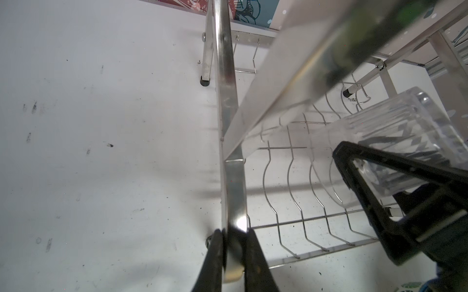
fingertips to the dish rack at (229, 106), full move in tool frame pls Left: 0.1 cm, then up: 6.1 cm, then forward: 3.8 cm
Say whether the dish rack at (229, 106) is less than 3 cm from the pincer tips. No
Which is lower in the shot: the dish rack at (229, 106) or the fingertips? The fingertips
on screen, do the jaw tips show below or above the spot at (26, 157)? Below
